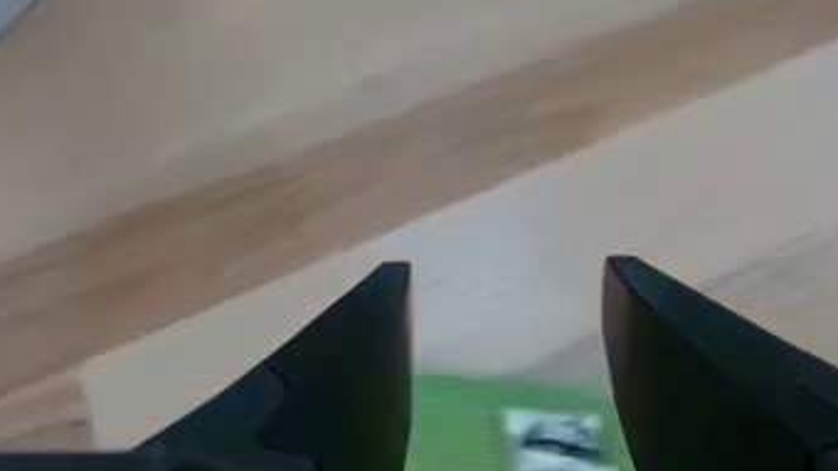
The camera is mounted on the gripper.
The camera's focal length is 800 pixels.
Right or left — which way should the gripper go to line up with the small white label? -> right
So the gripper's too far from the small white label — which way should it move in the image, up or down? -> down
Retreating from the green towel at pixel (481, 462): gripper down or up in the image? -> up
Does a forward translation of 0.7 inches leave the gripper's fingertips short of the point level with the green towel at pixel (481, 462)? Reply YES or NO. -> YES
